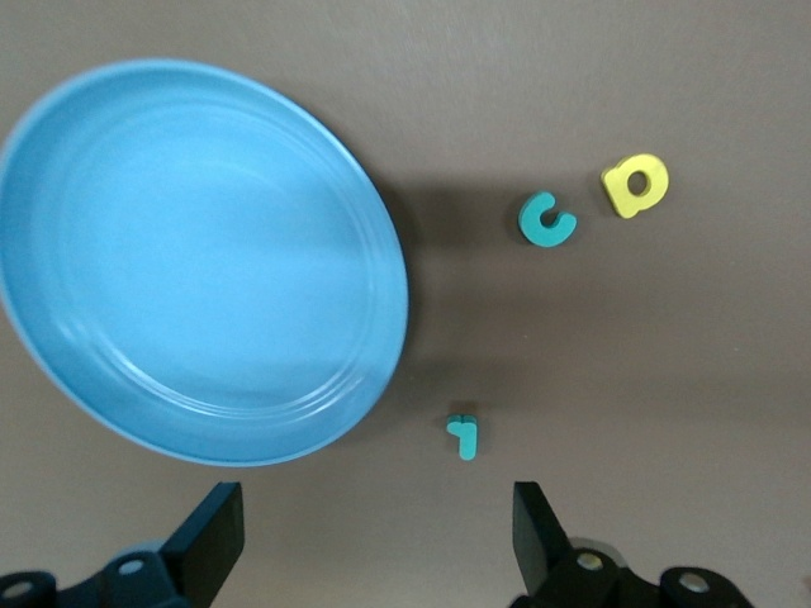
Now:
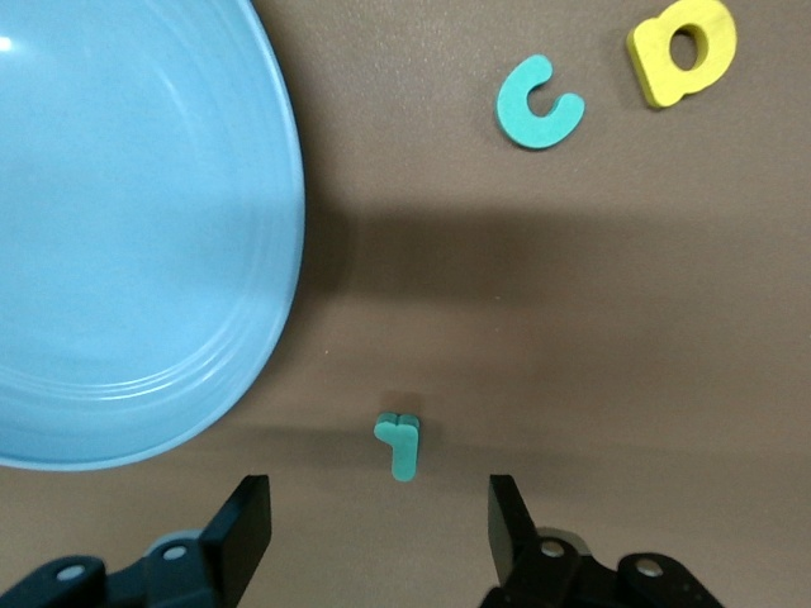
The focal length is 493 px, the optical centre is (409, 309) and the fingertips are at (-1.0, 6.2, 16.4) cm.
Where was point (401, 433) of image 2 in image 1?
[465, 428]
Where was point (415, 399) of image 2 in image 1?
[472, 405]
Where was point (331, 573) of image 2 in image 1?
[416, 526]
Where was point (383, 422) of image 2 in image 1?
[452, 421]
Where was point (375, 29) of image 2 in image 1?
[438, 173]
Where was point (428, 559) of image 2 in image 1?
[486, 514]
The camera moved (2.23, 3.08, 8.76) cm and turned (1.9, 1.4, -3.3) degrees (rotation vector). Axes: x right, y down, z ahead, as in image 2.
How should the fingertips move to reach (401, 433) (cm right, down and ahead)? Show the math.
Match in image 1: (465, 428)
Lens distortion: small
Without the rotation = (465, 428) rotated by (-1.9, -1.4, 3.3) degrees = (446, 448)
Shift in x = 446 − 401 = 45 px
Pixels from centre = 446 − 409 = 37 px
Depth = (focal length × move right − pixels from centre × move ahead) / shift = (493 × 2.23 − 37 × 8.76) / 45 = (1099.39 − 324.12) / 45 = 775.27 / 45 = 17.2 cm
Right of the camera = (x − centre x) × depth / focal length = (401 − 409) × 17.2 / 493 = -0.3 cm
Down from the camera = (y − centre y) × depth / focal length = (433 − 309) × 17.2 / 493 = 4.3 cm
Offset = (right, down, depth) − fingertips = (-0.3, 4.3, 17.2) − (-1.0, 6.2, 16.4) = (0.7, -1.9, 0.8) cm
If I closed now, would that point be between the fingertips? no
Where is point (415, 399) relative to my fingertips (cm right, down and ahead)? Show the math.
Match in image 1: (472, 405)
Lens distortion: small
Without the rotation = (472, 405) rotated by (-1.9, -1.4, 3.3) degrees = (454, 425)
Shift in x = 454 − 415 = 39 px
Pixels from centre = 454 − 409 = 45 px
Depth = (focal length × move right − pixels from centre × move ahead) / shift = (493 × 2.23 − 45 × 8.76) / 39 = (1099.39 − 394.2) / 39 = 705.19 / 39 = 18.1 cm
Right of the camera = (x − centre x) × depth / focal length = (415 − 409) × 18.1 / 493 = 0.2 cm
Down from the camera = (y − centre y) × depth / focal length = (399 − 309) × 18.1 / 493 = 3.3 cm
Offset = (right, down, depth) − fingertips = (0.2, 3.3, 18.1) − (-1.0, 6.2, 16.4) = (1.2, -2.9, 1.7) cm
If I closed now, would that point be between the fingertips? no
